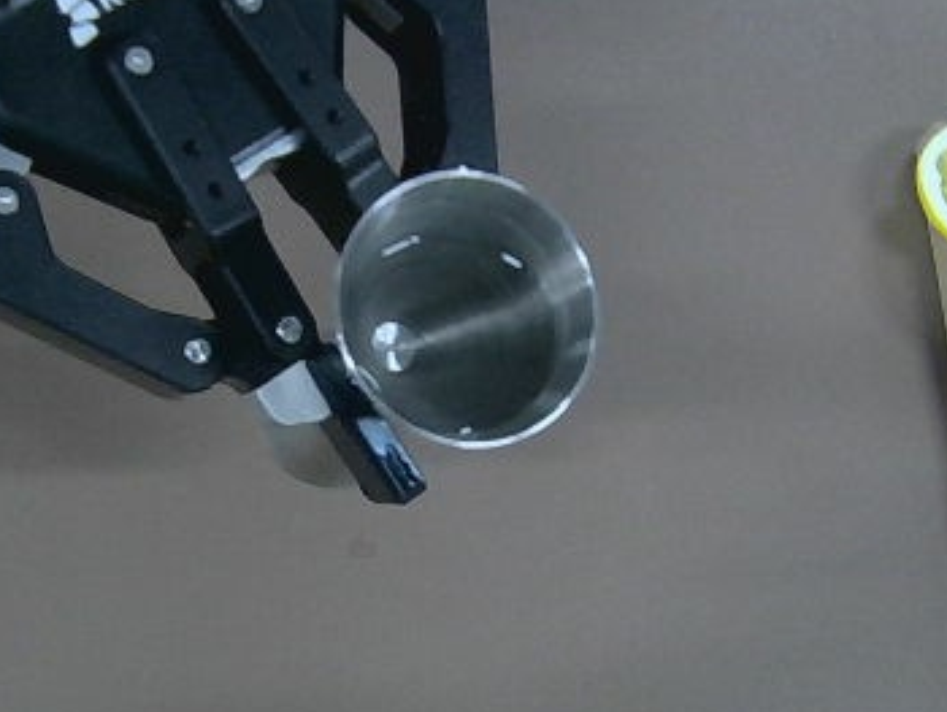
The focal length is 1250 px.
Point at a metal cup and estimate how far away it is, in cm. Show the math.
Position in the image: (466, 288)
Endpoints: (468, 169), (468, 448)
Apparent size = 448 - 169 = 279 px
Actual size ≈ 4.9 cm
Depth = focal length * actual size / apparent size = 1250 * 4.9 / 279 = 22.0 cm
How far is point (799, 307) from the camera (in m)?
0.455
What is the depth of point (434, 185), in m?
0.214
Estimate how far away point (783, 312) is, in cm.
45.3
